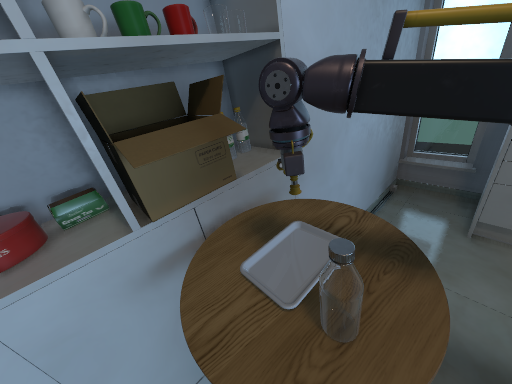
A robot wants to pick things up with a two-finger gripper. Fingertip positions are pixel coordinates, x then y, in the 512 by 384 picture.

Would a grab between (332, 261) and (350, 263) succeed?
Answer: No

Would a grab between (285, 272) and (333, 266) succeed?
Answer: No

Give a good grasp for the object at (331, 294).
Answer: [[313, 257], [371, 274]]

